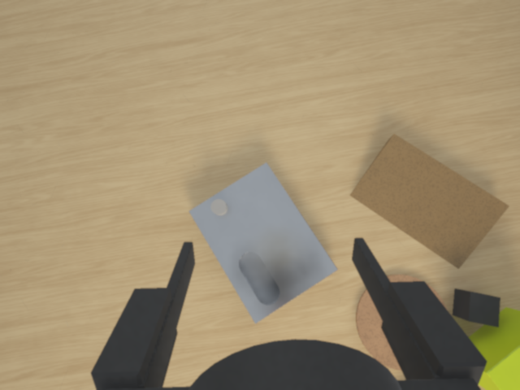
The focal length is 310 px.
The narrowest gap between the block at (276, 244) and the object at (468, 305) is 13.0 centimeters.
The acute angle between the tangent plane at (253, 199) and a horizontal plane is 0 deg.
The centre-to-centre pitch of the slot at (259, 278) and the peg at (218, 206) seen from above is 8.7 centimeters.
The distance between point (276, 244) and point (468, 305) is 20.1 centimeters.
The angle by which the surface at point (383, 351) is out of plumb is 90 deg.
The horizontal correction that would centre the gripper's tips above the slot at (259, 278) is 3.4 centimeters.
